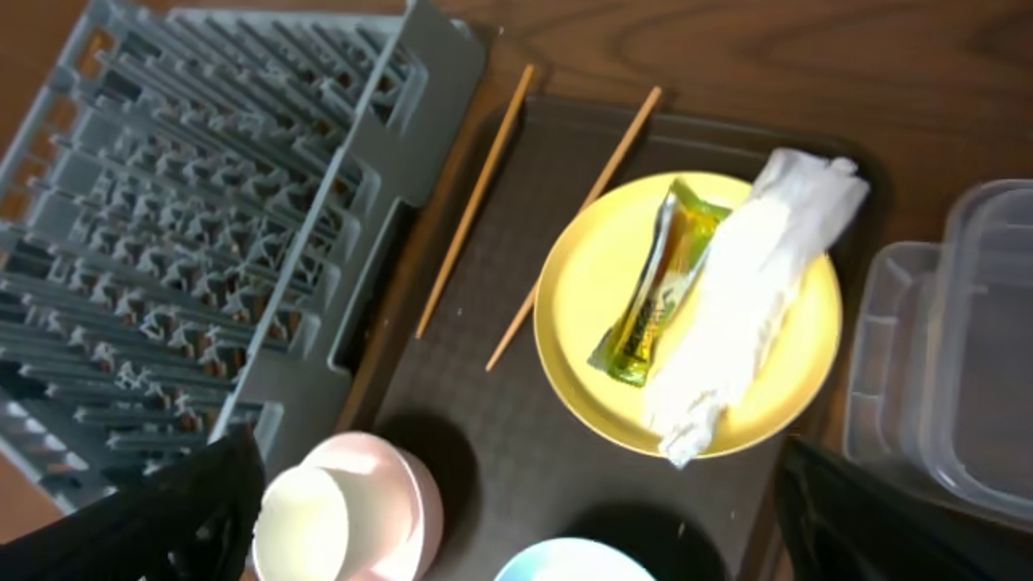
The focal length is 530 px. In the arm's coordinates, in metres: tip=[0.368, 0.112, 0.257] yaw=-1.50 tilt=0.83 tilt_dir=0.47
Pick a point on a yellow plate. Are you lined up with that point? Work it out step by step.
Yellow plate: at (598, 257)
Going straight down, the gripper lands at: (677, 467)
Error right in the picture: about -0.040 m
Error up in the picture: about 0.141 m
Picture right, in the arm's axes = (cos(yaw), sin(yaw)) = (cos(-1.50), sin(-1.50)) = (0.071, -0.997)
Picture up, in the arm's axes = (-sin(yaw), cos(yaw)) = (0.997, 0.071)
Move = error right * picture right + error up * picture up = -0.040 * (0.071, -0.997) + 0.141 * (0.997, 0.071) = (0.138, 0.050) m
Target = tip + move = (0.368, 0.112) + (0.138, 0.050) = (0.506, 0.162) m
Distance to move = sqrt(0.138^2 + 0.050^2) = 0.147 m
Lined up (within 0.02 m)? 0.147 >= 0.02, so no
